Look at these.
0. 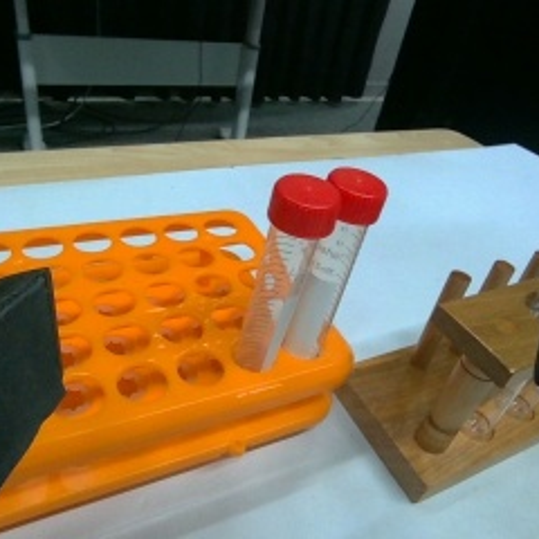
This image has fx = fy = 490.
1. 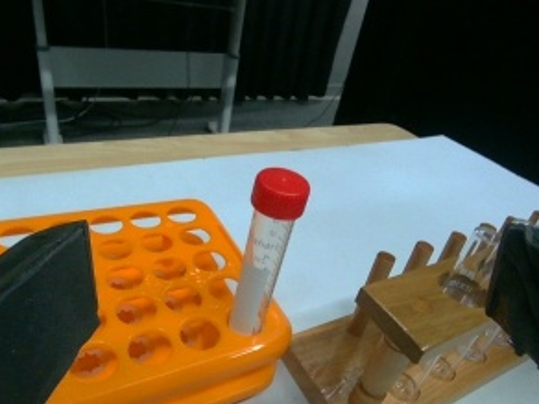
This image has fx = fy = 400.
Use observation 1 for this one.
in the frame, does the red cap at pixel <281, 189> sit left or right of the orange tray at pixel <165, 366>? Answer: right
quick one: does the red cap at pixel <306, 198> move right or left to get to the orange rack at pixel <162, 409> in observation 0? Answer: left
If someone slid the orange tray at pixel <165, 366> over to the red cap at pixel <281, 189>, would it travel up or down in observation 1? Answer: up
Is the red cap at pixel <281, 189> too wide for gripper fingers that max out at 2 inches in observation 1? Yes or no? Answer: no
